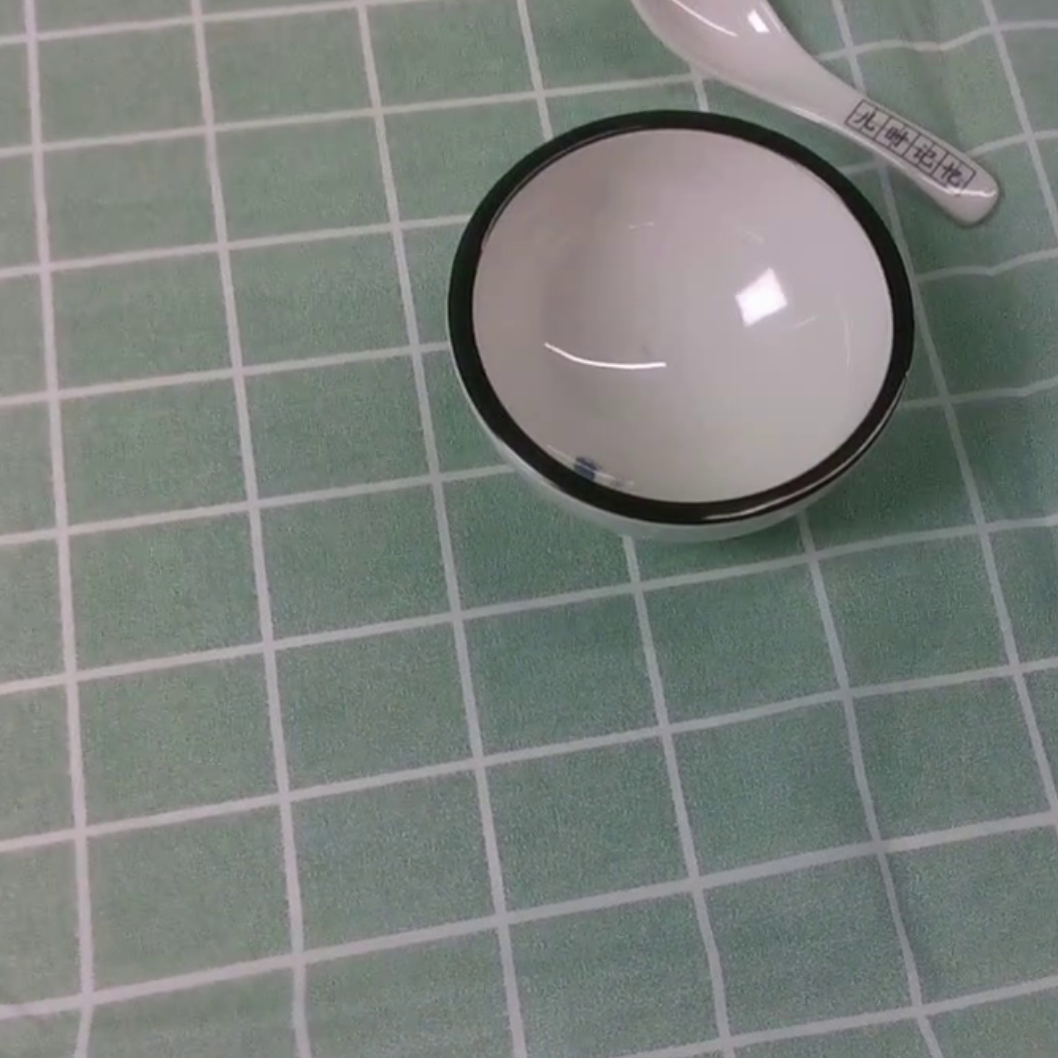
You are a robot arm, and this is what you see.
From the camera, how far is the white bowl @ x=681, y=286, in centimetres? Answer: 37.7 cm.
width of the white bowl @ x=681, y=286, in centimetres? Answer: 11.2 cm.
